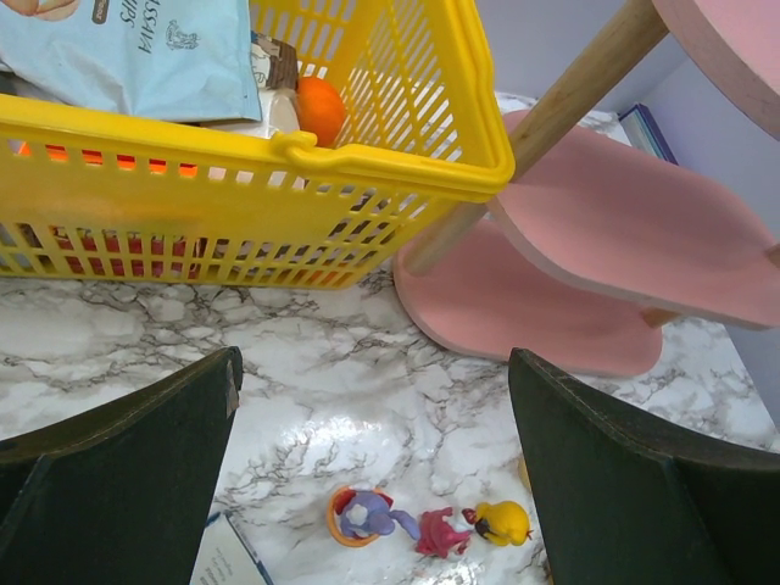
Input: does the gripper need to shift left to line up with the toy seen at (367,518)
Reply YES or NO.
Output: YES
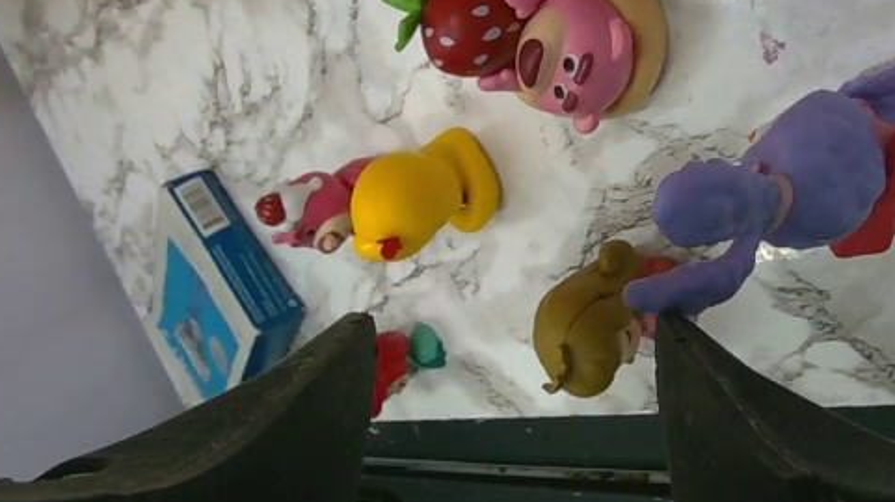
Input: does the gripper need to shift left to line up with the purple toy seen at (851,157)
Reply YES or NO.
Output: NO
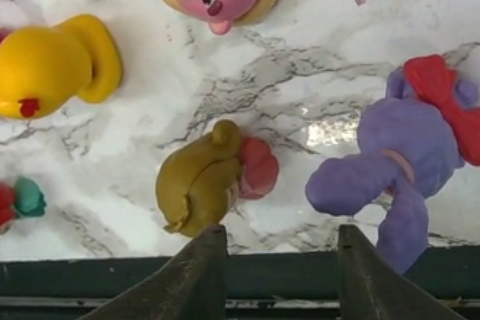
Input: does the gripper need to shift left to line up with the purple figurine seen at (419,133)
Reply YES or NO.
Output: NO
